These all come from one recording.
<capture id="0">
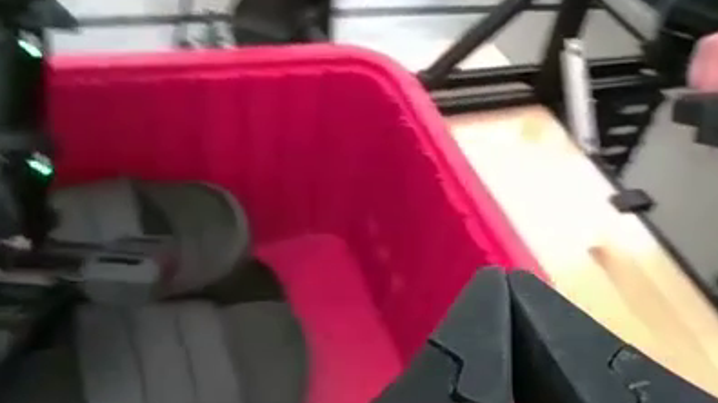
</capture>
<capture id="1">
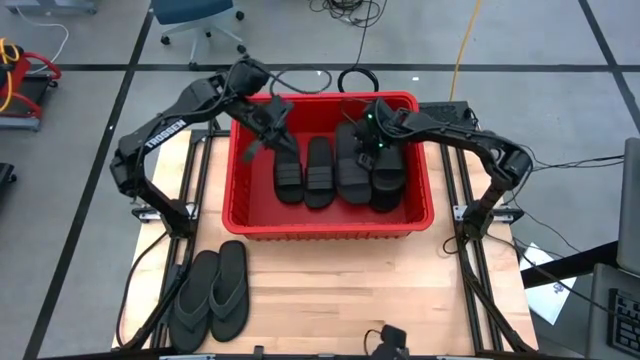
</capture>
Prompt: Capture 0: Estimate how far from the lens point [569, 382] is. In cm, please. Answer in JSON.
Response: {"answer_cm": 7}

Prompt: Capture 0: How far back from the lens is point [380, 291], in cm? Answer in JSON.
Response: {"answer_cm": 51}

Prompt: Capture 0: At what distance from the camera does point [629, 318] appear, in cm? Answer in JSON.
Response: {"answer_cm": 56}

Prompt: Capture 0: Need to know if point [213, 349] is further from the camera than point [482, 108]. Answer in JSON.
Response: {"answer": false}

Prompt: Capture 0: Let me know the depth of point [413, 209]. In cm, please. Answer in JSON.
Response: {"answer_cm": 43}

